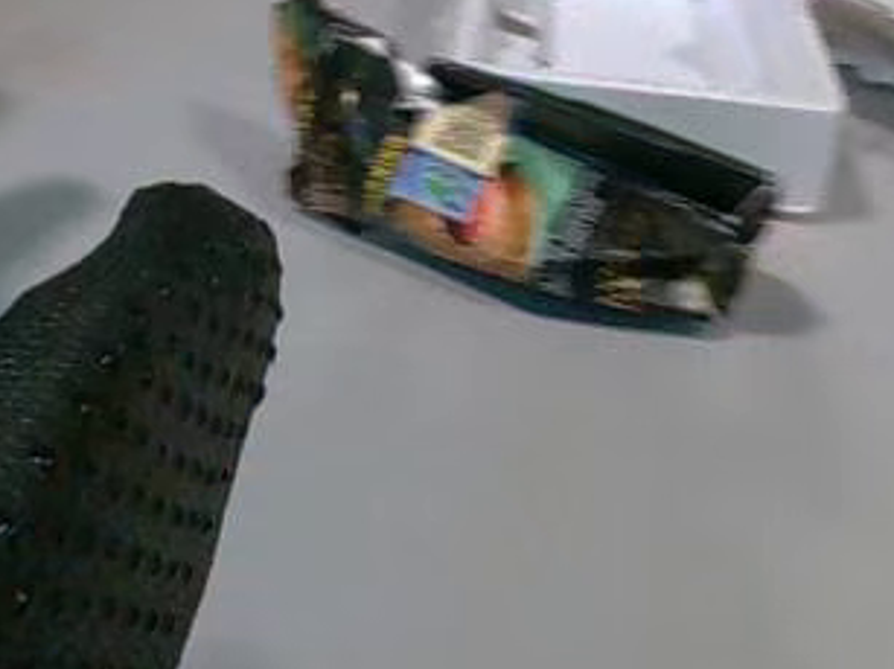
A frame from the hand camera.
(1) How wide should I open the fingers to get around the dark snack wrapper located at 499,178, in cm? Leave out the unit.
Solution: 4.3
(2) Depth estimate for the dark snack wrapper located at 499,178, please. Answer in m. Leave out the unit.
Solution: 0.259
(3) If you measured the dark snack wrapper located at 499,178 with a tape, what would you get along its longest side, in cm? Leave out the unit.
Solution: 11.3
